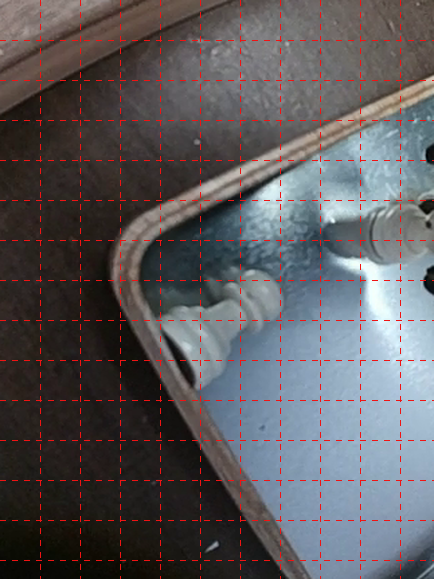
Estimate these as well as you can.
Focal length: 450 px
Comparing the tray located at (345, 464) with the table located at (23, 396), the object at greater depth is the tray.
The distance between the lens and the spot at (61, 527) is 10 cm.
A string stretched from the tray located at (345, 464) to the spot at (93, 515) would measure 7 cm.
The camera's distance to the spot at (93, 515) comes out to 10 cm.
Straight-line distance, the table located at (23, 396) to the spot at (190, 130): 7 cm.
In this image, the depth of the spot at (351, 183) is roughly 11 cm.
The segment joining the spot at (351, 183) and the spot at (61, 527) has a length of 11 cm.
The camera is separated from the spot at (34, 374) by 9 cm.
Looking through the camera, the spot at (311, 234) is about 11 cm away.
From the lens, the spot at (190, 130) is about 10 cm away.
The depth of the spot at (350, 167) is 11 cm.
